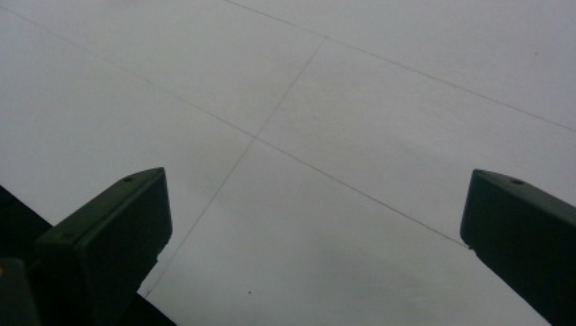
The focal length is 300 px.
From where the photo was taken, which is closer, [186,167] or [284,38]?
[186,167]

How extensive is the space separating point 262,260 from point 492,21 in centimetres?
22.3

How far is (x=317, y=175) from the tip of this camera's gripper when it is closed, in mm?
64

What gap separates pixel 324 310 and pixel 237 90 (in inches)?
5.77

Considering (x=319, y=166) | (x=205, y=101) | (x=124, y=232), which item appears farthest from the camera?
(x=205, y=101)

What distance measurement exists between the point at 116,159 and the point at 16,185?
0.222 ft

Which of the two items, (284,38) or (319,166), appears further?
(284,38)

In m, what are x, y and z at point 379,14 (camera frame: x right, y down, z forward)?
(0.068, -0.110, 0.217)

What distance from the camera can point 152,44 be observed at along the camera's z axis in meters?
0.228

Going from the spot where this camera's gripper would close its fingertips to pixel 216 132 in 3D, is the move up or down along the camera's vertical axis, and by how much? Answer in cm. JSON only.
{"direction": "up", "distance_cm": 2.6}

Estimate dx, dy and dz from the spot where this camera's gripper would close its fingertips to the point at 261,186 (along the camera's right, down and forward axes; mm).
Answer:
(-24, 8, 64)

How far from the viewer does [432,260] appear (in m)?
0.152

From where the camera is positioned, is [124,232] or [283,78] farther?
[283,78]

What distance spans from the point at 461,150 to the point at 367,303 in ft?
0.337

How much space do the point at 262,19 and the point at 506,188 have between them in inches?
8.05

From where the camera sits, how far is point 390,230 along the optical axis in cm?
16.0

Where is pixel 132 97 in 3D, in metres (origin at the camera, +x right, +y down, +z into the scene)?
(-0.111, -0.047, 0.211)

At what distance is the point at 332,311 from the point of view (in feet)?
0.486

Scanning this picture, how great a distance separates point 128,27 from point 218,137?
0.438 ft

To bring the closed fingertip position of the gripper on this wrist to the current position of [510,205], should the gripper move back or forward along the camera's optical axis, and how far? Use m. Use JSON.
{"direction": "back", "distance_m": 0.038}

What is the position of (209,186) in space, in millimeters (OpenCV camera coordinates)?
(-47, 15, 180)

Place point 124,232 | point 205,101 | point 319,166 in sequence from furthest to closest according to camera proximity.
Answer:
point 205,101 > point 319,166 > point 124,232

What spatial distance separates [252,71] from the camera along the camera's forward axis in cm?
20.9

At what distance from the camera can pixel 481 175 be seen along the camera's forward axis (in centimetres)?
8.4

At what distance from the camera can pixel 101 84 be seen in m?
0.218

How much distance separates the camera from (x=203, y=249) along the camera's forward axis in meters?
0.166

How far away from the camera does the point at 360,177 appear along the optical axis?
0.566ft
